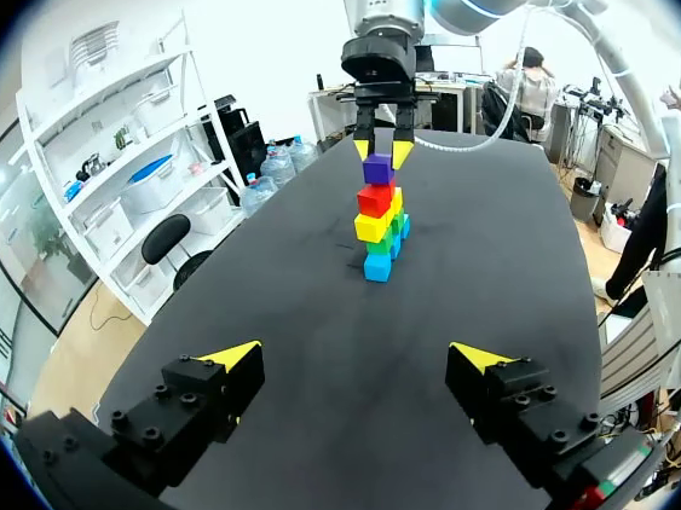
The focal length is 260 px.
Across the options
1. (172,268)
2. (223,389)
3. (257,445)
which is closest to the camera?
(223,389)

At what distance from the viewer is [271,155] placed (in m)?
1.911

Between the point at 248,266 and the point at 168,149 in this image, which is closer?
the point at 248,266

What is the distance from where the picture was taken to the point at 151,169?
1208mm

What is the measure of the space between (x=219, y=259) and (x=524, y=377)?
0.507 meters

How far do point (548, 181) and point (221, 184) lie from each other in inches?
83.08

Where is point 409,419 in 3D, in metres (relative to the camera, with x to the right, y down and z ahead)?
(0.068, 0.168, 0.213)

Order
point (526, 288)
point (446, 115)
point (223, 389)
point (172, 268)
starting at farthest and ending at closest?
point (446, 115)
point (172, 268)
point (526, 288)
point (223, 389)

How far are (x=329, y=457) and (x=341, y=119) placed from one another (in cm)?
365.4

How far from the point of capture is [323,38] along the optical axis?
7.855ft

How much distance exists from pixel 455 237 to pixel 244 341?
360mm

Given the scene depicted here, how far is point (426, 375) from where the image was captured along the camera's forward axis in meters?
0.244

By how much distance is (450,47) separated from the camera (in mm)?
1953

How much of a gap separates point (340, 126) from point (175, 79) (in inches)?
93.01

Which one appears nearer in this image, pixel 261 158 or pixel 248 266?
pixel 248 266

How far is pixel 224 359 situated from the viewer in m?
0.080

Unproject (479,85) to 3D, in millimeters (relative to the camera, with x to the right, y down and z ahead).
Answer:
(1339, -1676, 1809)

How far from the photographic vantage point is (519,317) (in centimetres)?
26.0

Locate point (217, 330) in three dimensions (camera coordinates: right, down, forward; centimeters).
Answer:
(-18.8, 11.4, 34.3)

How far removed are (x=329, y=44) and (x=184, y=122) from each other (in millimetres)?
2502

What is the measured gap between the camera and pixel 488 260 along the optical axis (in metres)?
0.338

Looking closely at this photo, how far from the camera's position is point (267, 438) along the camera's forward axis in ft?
0.722

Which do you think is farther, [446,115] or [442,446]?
[446,115]
